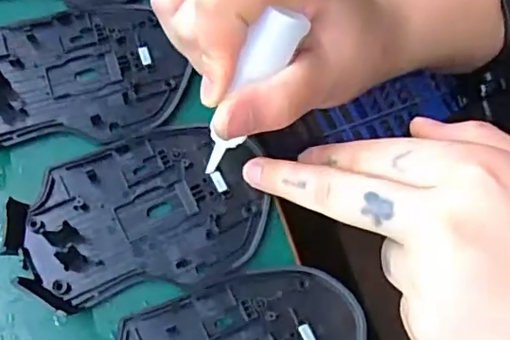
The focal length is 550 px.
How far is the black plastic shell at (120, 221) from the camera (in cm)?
24.3
